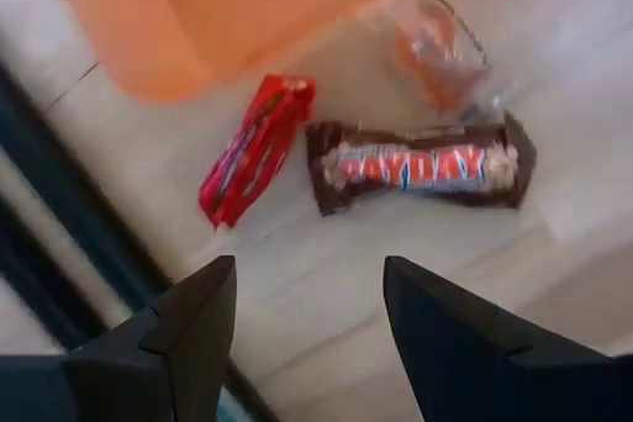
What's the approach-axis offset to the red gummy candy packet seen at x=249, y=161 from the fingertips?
About 6.7 centimetres.
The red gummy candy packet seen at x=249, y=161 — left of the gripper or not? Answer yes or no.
Yes.
